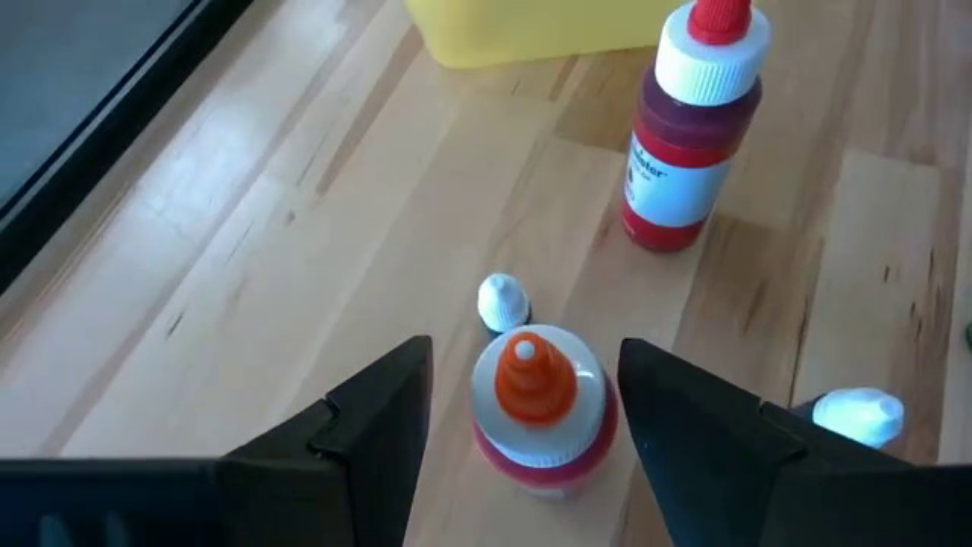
### Listing the orange cap located at (529, 398) and the taller red bottle located at (685, 132) by position from left to right, someone accidentally reversed the order. Which ended up last, the taller red bottle located at (685, 132) or the orange cap located at (529, 398)?
the orange cap

### Sliding the orange cap located at (529, 398) toward the taller red bottle located at (685, 132)? Push it left or right, as the camera sees it?
right

### If a torch held at the camera lights two identical objects, which ends up lit more strongly, the small white-capped bottle located at (501, 298) or the orange cap located at (529, 398)?
the orange cap

### Using top-left origin pixel coordinates, which of the taller red bottle located at (685, 132) or the small white-capped bottle located at (501, 298) has the minimum vertical coordinate?
the taller red bottle

